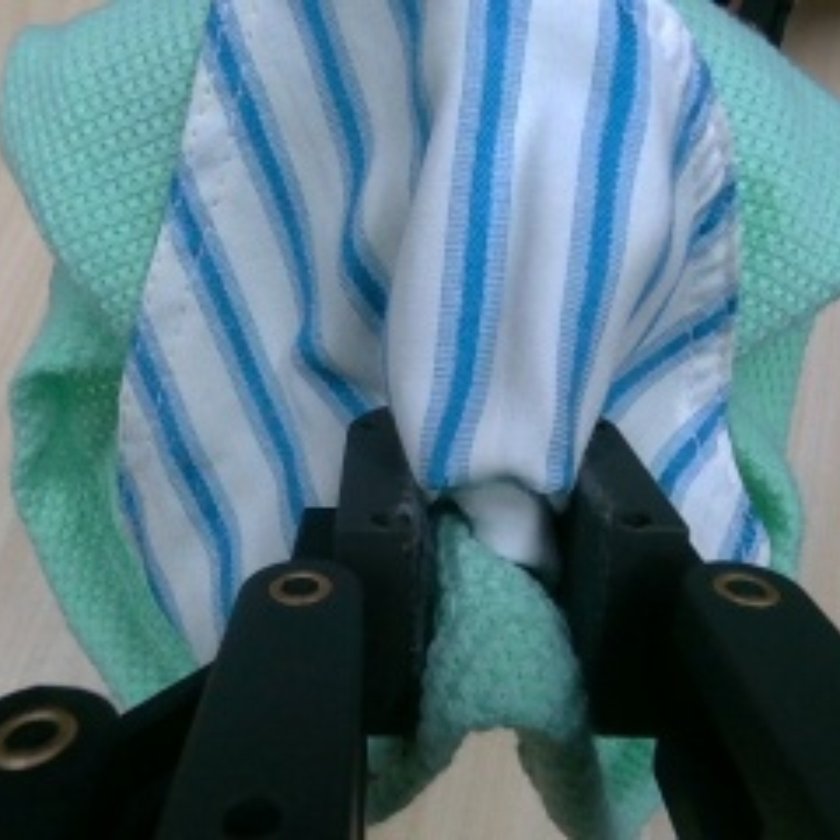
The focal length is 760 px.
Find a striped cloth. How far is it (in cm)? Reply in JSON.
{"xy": [449, 253], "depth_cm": 8.5}
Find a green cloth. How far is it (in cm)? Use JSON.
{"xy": [838, 197], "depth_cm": 11.0}
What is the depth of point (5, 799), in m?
0.053
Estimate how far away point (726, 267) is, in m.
0.102
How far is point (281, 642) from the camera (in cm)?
6.5
